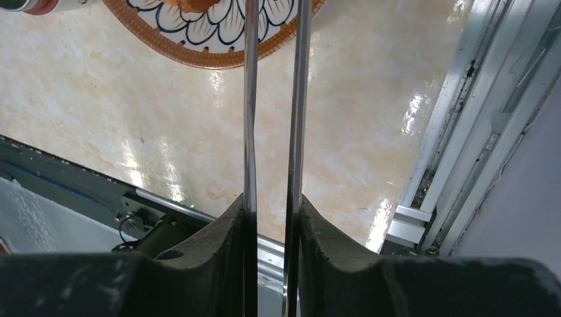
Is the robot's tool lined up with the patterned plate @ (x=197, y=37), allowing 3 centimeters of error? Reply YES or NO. NO
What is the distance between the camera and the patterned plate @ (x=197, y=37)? Around 20.4 centimeters
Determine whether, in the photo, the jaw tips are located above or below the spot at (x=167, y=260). Above
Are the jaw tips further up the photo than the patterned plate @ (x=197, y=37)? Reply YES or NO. NO
